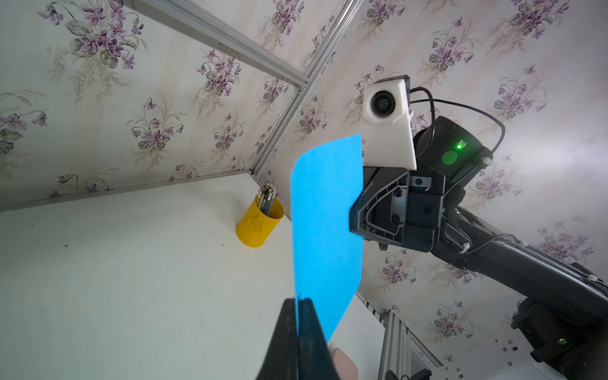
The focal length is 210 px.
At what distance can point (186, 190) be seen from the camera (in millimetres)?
607

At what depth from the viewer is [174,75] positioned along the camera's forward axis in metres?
0.453

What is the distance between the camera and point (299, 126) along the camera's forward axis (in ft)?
2.775

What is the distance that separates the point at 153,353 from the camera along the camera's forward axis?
331mm

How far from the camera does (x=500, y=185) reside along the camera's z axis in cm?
62.6

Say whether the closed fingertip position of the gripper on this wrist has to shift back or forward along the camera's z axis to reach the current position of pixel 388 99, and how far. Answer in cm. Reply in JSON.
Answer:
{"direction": "forward", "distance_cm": 9.8}

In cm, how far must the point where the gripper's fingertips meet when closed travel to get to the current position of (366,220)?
8.3

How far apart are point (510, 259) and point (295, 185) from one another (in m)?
0.311

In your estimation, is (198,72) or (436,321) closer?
(198,72)

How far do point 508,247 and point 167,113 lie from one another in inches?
25.48

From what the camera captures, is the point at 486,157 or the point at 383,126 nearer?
the point at 383,126

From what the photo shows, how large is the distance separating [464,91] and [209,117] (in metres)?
0.744

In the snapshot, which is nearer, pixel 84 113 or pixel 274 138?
pixel 84 113

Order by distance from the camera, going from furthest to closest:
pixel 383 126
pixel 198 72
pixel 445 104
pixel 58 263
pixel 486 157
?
pixel 445 104
pixel 198 72
pixel 58 263
pixel 486 157
pixel 383 126

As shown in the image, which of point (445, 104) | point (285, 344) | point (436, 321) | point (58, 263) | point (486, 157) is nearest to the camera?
point (285, 344)

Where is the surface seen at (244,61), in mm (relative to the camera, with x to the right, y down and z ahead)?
(-146, -308, 558)

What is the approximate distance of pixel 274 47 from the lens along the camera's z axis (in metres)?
0.595

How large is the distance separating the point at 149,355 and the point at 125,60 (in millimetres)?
460

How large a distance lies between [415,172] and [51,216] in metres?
0.582

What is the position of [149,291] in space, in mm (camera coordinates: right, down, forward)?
(-272, 176, 385)

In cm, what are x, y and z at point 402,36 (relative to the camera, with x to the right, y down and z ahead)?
(31.8, -44.0, 66.2)

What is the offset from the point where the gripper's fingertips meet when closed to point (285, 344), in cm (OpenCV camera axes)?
(-0.5, -0.3, -2.7)

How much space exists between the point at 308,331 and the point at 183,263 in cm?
47.0

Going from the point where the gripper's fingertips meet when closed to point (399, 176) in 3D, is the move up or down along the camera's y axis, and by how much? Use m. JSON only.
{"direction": "up", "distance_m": 0.059}

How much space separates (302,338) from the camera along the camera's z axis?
0.072 metres

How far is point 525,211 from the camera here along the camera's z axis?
61.1cm

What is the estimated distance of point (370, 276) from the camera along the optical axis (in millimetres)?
803
